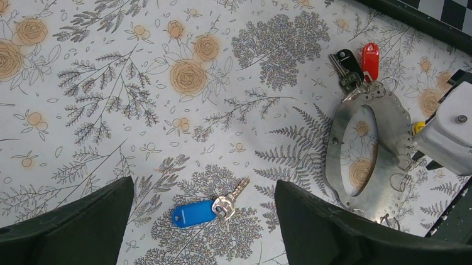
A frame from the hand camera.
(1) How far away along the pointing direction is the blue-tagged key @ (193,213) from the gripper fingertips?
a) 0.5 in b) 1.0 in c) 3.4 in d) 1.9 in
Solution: d)
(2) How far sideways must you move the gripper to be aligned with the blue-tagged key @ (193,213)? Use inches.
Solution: left 0.5 in
